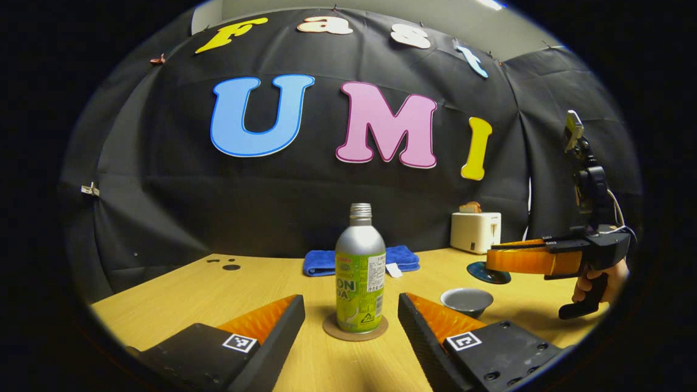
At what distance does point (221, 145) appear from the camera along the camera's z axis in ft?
1.521

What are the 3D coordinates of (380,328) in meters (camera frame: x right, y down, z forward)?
(0.047, 0.215, 0.219)

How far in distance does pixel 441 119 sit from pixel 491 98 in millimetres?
301

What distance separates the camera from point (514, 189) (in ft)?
1.950

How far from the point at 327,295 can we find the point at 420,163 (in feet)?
1.611

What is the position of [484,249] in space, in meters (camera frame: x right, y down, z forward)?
(0.437, 0.188, 0.494)

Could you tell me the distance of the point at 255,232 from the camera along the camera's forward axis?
51.4cm

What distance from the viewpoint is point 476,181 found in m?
0.639

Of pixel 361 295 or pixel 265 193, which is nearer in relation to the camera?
pixel 361 295

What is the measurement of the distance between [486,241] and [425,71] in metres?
0.748

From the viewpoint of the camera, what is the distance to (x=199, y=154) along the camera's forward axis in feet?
1.496

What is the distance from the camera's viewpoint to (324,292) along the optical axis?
1.131 feet

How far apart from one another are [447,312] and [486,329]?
38mm

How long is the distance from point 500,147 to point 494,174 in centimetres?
13.0

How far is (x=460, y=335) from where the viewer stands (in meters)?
0.061

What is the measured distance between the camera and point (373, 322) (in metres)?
0.213

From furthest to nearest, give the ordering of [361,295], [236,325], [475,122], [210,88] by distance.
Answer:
[475,122] → [210,88] → [361,295] → [236,325]

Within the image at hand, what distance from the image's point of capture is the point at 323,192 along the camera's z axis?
0.541 m

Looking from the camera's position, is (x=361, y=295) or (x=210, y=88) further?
(x=210, y=88)

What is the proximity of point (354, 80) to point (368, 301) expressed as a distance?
0.661 metres

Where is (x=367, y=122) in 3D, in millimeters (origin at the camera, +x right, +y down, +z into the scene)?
(56, -254, 550)

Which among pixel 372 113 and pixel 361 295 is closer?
pixel 361 295

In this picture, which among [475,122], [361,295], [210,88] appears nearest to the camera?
[361,295]
